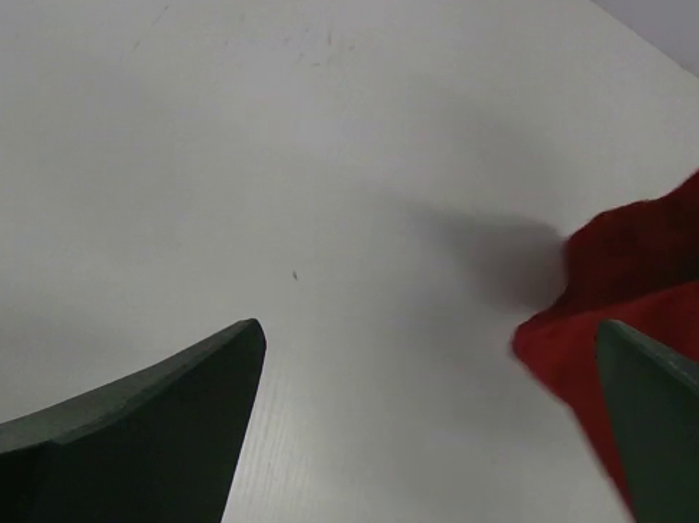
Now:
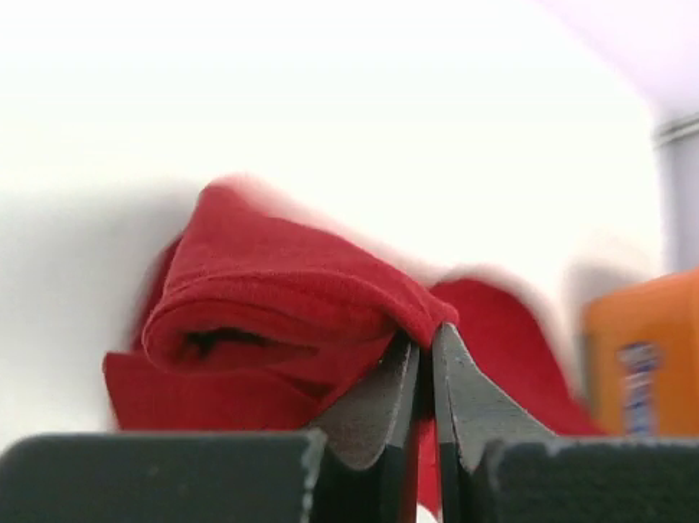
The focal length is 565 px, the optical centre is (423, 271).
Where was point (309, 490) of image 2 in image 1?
on the gripper
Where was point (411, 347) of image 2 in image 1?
on the gripper
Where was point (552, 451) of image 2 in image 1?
on the gripper
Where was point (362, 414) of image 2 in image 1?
on the gripper
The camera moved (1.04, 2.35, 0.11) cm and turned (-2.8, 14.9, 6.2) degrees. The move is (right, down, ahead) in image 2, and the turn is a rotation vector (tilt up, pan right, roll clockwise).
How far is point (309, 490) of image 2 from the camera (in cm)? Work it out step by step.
Same point in image 1: it moves with the camera, so can't triangulate
Estimated depth: about 3.3 cm
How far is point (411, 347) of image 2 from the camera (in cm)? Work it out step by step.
Same point in image 1: it moves with the camera, so can't triangulate
Estimated depth: about 12.1 cm
